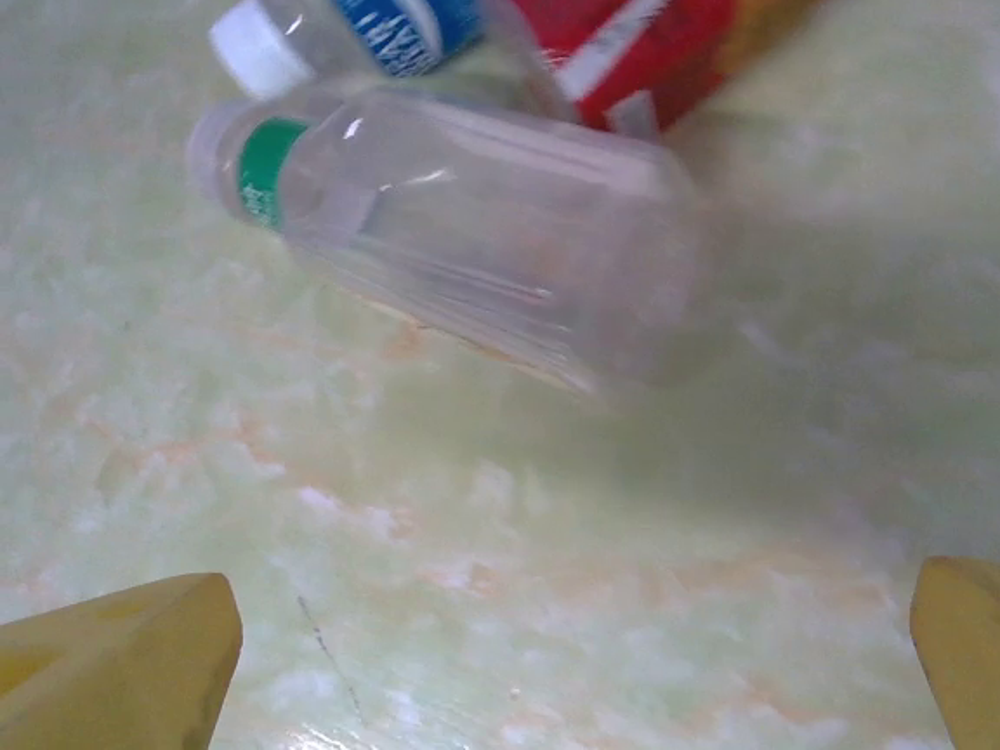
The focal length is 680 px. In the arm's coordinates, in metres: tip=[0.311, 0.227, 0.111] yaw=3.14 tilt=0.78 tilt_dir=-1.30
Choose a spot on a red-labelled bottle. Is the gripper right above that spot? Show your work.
Red-labelled bottle: at (636, 21)
Spot straight below the gripper: (667, 573)
Error right in the image: about 0.009 m (as if seen from straight overhead; perspective puts the point's pixel left of the landing spot)
Error up in the image: about 0.129 m
Image right, in the arm's axes = (cos(yaw), sin(yaw)) = (cos(3.14), sin(3.14)) = (-1.000, 0.002)
Image up, in the arm's axes = (-sin(yaw), cos(yaw)) = (-0.002, -1.000)
Move = error right * image right + error up * image up = 0.009 * (-1.000, 0.002) + 0.129 * (-0.002, -1.000) = (-0.009, -0.129) m
Goal = tip + move = (0.311, 0.227) + (-0.009, -0.129) = (0.302, 0.098) m
Length of the move = sqrt((-0.009)^2 + (-0.129)^2) = 0.129 m
Lined up (within 0.02 m)? 0.129 >= 0.02, so no
